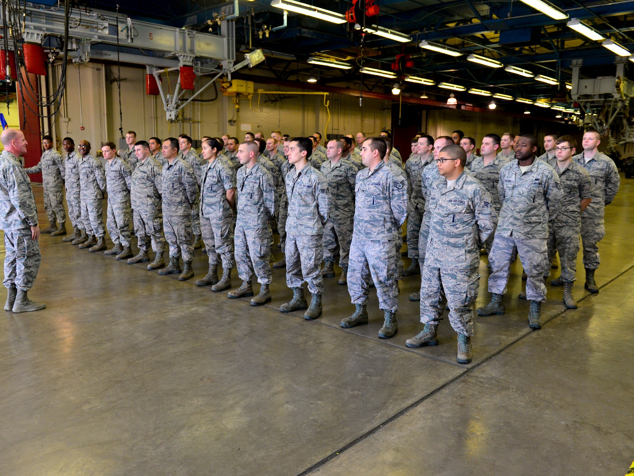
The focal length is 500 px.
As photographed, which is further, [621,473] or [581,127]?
[581,127]

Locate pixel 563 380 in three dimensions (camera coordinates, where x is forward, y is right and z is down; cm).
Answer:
(352, 171, 99)

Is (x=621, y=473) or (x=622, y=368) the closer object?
(x=621, y=473)

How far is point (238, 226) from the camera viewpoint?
5.20 m

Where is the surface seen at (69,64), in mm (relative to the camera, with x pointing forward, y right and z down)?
(14420, -7191, -5042)

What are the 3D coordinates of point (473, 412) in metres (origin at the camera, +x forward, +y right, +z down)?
(3.05, 0.94, 1.05)

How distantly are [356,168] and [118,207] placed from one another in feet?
11.3

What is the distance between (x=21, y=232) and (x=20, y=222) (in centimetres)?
10

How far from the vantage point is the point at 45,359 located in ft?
12.3

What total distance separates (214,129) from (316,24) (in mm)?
6153

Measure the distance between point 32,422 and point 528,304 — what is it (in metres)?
4.57

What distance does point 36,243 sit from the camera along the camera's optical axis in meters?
4.82

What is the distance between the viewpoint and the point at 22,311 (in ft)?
15.8

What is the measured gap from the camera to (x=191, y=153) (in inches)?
289

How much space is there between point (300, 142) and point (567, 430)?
10.3ft

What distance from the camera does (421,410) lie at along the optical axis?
10.0 feet

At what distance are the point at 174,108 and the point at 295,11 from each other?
17.6 feet

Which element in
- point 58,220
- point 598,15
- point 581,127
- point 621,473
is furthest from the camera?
point 581,127

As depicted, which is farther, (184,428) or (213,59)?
(213,59)

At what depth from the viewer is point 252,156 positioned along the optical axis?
5.15m

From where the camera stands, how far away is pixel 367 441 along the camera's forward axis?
8.97ft

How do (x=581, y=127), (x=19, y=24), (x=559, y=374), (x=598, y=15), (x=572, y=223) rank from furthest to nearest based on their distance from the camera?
(x=581, y=127) → (x=598, y=15) → (x=19, y=24) → (x=572, y=223) → (x=559, y=374)

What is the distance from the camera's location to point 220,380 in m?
3.42
